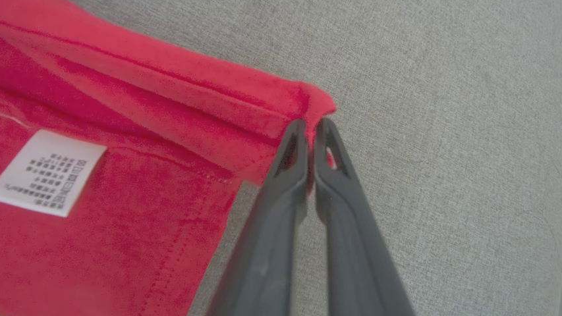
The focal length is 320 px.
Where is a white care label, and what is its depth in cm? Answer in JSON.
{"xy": [45, 172], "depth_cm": 11.3}
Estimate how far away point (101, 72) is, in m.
0.13
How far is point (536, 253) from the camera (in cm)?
23.4
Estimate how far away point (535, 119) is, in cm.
26.1
